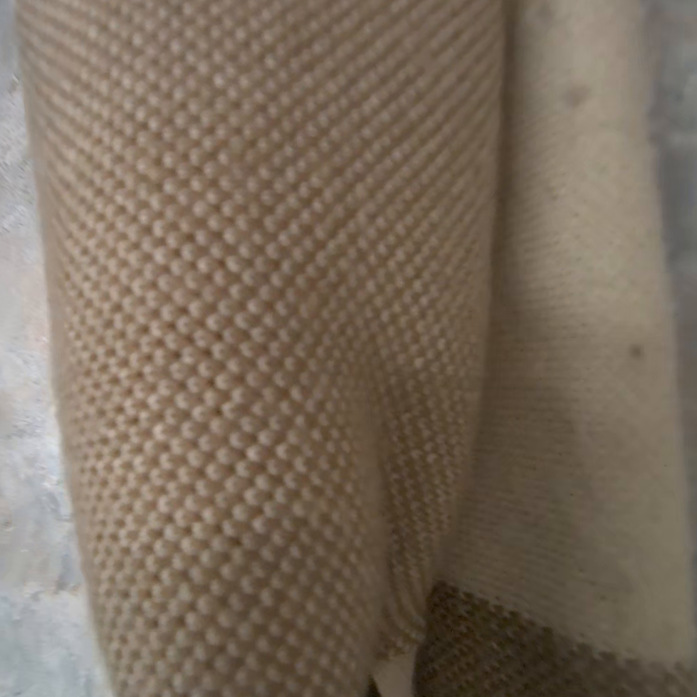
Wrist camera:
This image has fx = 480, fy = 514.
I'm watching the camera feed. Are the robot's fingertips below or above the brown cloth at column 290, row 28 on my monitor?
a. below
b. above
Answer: a. below
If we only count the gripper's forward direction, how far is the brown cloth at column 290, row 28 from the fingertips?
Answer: 1.6 cm
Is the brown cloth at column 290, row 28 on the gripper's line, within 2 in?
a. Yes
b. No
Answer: b. No
